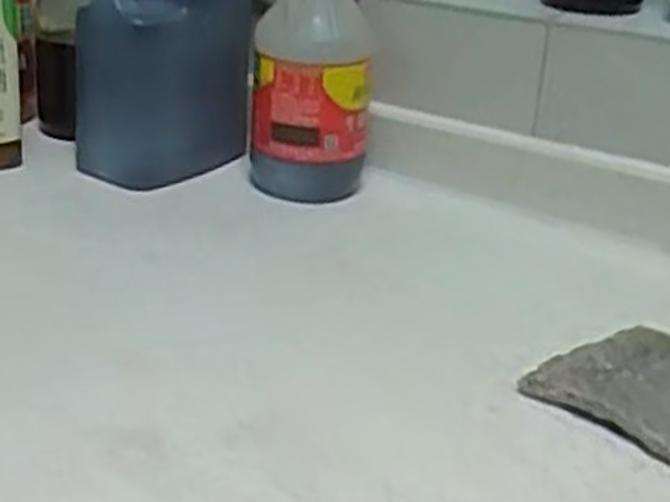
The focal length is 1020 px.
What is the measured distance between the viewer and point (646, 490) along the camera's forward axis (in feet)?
1.556

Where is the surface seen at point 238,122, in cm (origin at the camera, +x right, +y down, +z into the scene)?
(-7.4, -9.8, 77.5)

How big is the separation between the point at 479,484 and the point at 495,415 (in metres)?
0.066

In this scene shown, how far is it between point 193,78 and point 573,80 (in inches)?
10.55

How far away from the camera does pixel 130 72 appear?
0.736m

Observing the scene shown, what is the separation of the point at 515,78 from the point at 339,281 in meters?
0.248

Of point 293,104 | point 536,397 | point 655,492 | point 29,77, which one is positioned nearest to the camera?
point 655,492

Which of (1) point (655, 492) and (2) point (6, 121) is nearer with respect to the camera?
(1) point (655, 492)

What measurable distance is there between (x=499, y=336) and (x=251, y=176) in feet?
0.759

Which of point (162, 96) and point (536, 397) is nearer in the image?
point (536, 397)

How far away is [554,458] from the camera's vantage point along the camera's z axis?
48.5cm

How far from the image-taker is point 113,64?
2.400 feet

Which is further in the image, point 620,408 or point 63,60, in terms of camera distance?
point 63,60

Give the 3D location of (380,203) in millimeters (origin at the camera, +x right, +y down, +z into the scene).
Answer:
(31, -35, 738)

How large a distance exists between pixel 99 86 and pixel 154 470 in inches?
15.16

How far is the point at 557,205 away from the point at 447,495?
1.094 ft

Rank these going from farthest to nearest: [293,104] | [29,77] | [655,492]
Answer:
[29,77], [293,104], [655,492]

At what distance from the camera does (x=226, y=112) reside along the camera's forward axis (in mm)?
773

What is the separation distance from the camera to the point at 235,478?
17.59 inches

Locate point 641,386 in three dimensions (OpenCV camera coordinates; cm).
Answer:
(14.6, 6.4, 52.8)

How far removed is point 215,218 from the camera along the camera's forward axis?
2.245ft

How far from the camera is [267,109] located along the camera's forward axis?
2.308ft

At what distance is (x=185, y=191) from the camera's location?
733 millimetres
